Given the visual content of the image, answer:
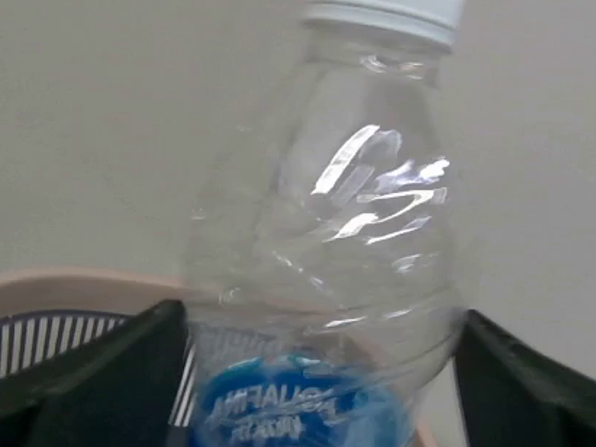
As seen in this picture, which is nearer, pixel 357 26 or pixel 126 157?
pixel 357 26

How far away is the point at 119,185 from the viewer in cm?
53.2

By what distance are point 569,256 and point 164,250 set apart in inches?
16.97

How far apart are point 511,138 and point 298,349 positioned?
0.510 m

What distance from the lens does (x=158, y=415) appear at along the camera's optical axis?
0.132 meters

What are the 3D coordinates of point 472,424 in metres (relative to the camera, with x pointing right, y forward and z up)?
(0.039, 0.123, -0.045)

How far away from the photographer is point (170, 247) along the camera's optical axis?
65.1 cm

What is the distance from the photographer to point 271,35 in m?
0.583

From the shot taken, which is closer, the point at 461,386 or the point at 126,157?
the point at 461,386

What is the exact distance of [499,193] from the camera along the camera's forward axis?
585mm

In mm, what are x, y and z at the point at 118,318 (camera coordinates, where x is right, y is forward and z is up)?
(-96, 311, -51)

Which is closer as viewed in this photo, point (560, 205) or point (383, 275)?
point (383, 275)

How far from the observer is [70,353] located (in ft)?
0.358

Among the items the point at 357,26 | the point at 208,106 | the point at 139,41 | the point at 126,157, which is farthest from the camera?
the point at 208,106

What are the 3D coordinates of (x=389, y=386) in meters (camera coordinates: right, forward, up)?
(0.020, 0.122, -0.036)

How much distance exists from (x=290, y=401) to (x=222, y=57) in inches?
18.66

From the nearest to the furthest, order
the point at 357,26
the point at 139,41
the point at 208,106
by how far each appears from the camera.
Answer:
the point at 357,26, the point at 139,41, the point at 208,106

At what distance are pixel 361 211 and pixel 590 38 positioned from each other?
0.487m

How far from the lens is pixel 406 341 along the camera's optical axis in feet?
0.406

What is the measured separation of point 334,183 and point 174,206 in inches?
19.95

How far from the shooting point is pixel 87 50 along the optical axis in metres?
0.428

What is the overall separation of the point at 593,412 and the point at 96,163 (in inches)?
18.75

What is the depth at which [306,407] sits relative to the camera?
117 millimetres
